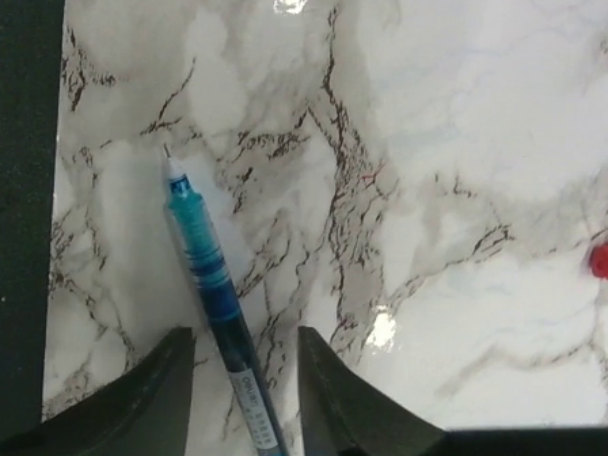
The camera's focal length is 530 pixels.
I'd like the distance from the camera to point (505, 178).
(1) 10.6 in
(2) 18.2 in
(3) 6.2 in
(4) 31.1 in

3

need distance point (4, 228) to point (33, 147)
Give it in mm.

22 mm

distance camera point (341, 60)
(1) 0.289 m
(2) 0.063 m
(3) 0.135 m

3

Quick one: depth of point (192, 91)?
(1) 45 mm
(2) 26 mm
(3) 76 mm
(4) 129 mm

4

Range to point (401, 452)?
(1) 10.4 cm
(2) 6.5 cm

2

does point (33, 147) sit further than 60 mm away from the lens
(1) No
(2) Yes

2

